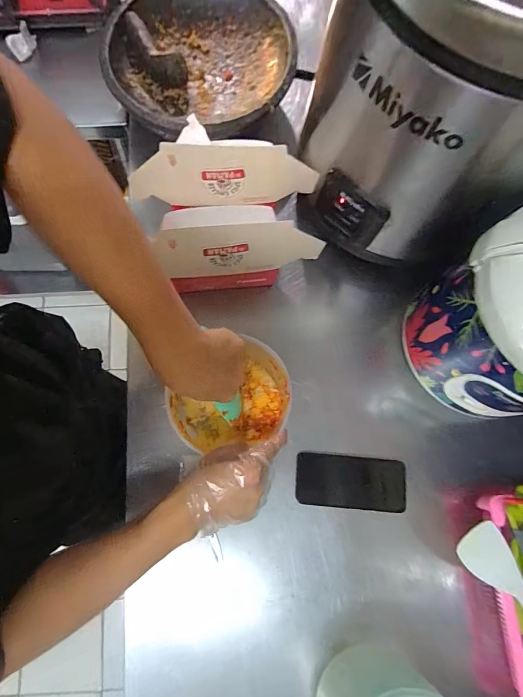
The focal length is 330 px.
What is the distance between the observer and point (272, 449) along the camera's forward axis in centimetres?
38.4

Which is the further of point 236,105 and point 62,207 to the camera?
point 236,105

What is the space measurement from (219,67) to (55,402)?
27.47 inches

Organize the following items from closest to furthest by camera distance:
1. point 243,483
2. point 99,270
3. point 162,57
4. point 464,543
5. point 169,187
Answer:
point 99,270 < point 243,483 < point 464,543 < point 169,187 < point 162,57

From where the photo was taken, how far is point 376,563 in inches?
19.33

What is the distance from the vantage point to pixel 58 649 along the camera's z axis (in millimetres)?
1122

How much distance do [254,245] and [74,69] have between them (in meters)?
0.63

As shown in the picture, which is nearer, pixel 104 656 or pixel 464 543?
pixel 464 543

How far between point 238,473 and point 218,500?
37 mm

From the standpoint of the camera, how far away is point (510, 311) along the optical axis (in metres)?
0.41

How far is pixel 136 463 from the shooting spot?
0.50 meters

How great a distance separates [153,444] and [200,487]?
0.21 m

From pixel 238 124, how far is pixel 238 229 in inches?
11.47

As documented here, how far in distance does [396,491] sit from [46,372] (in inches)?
21.20

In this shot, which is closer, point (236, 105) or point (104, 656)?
point (236, 105)

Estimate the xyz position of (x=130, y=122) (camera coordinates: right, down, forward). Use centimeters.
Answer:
(-26.6, -42.9, 69.5)

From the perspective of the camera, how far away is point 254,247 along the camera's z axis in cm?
49.0

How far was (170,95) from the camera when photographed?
677mm

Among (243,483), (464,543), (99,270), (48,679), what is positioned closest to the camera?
(99,270)

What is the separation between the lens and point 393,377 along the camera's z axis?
66.0 cm

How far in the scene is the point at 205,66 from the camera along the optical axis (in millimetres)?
715

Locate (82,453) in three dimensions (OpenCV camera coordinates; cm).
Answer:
(-25.5, 15.1, 42.8)

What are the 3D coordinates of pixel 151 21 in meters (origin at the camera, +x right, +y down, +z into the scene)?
(-0.217, -0.601, 0.698)
